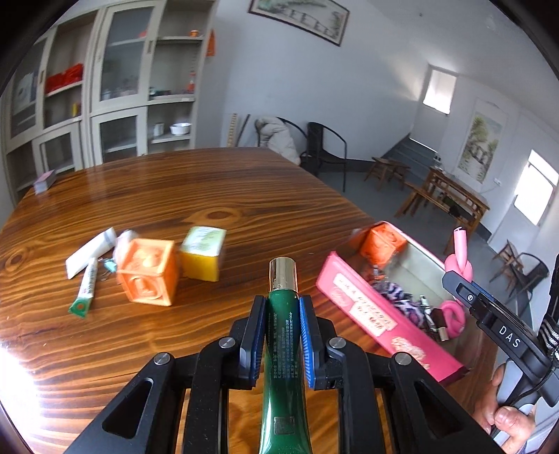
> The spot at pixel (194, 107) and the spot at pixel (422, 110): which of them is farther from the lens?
The spot at pixel (422, 110)
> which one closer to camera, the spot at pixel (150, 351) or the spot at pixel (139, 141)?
The spot at pixel (150, 351)
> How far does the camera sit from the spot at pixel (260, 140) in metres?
1.8 meters
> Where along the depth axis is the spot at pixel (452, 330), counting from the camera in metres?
0.2 meters
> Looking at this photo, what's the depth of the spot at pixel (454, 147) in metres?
2.8 meters
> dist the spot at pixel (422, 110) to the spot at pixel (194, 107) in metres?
4.4 meters
